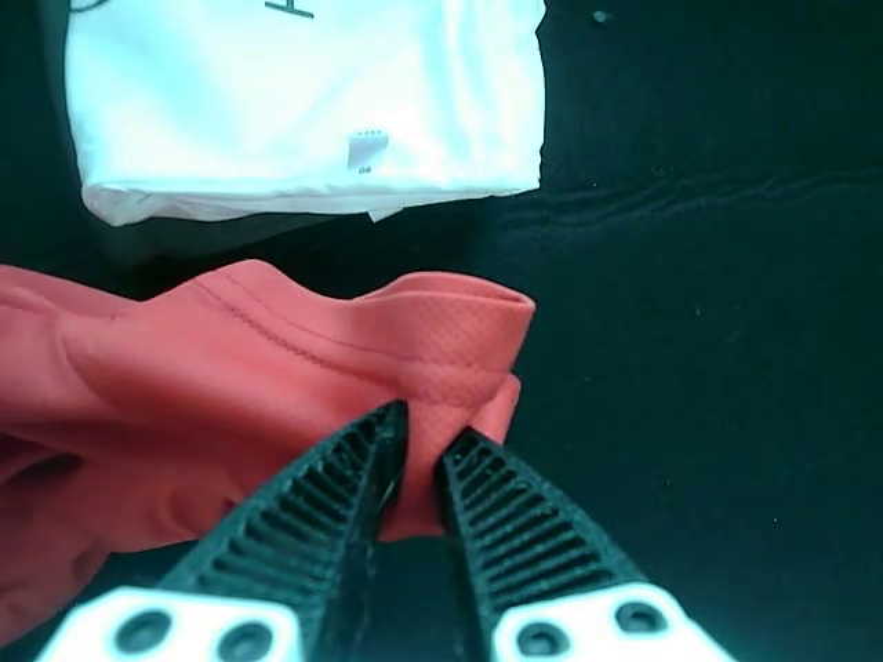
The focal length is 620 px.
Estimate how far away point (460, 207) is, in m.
0.28
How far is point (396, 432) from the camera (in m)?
0.12
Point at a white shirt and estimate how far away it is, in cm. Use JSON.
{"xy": [304, 95], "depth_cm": 21.5}
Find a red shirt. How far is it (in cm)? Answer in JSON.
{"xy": [206, 374], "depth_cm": 14.5}
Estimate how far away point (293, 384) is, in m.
0.15
